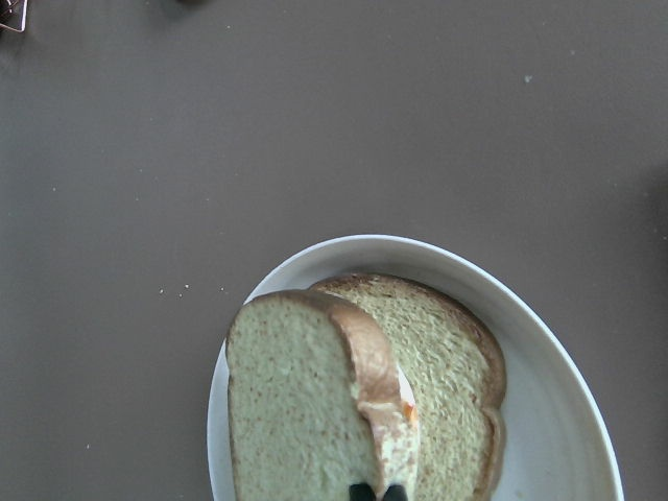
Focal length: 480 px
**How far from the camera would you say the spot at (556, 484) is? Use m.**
0.181

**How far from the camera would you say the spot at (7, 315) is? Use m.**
0.488

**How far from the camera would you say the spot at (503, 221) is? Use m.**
0.212

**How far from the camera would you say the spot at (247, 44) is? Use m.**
0.315

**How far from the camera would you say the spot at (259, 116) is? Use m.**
0.304

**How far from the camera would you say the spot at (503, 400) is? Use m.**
0.201

